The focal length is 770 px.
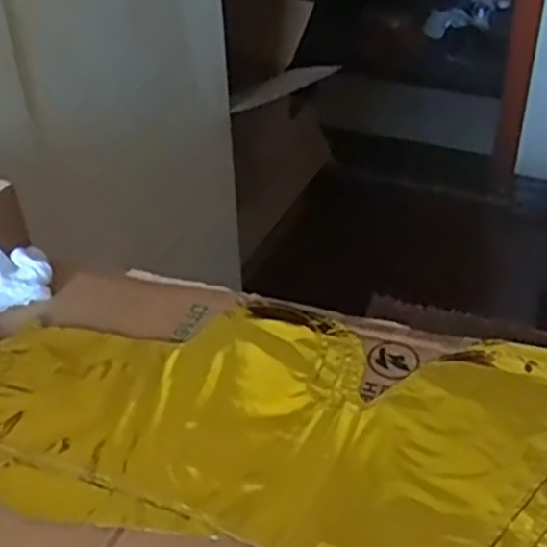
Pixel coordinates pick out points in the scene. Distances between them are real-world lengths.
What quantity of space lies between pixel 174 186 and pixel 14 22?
2.383ft

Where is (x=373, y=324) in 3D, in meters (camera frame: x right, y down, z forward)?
(0.078, 0.040, 0.597)

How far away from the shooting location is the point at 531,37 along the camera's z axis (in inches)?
76.33

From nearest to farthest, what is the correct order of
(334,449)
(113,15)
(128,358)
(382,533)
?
1. (382,533)
2. (334,449)
3. (128,358)
4. (113,15)

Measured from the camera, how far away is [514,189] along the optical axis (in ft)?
8.019

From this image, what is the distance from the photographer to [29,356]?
58.1 cm

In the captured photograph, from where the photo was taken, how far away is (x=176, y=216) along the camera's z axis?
1.566 m

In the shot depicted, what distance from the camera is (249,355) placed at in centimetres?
56.6

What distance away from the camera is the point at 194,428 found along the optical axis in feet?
1.682

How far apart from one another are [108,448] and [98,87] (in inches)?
42.57

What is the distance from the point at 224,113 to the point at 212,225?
25.5cm

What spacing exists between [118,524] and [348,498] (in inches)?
5.39

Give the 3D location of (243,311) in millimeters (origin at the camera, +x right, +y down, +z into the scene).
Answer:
(-23, 30, 610)

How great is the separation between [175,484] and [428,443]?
0.164 metres

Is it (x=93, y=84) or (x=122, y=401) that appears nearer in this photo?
(x=122, y=401)

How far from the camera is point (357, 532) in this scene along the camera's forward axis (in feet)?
1.496

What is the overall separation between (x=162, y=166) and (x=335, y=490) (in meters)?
1.118

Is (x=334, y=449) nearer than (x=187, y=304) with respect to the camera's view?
Yes

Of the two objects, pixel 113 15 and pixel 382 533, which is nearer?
pixel 382 533

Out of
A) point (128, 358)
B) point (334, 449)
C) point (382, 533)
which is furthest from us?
point (128, 358)

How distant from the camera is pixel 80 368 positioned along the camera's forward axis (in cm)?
57.4

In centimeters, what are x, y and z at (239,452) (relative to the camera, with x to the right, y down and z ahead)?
(-2.1, 11.6, 50.3)

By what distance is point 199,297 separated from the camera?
24.82 inches
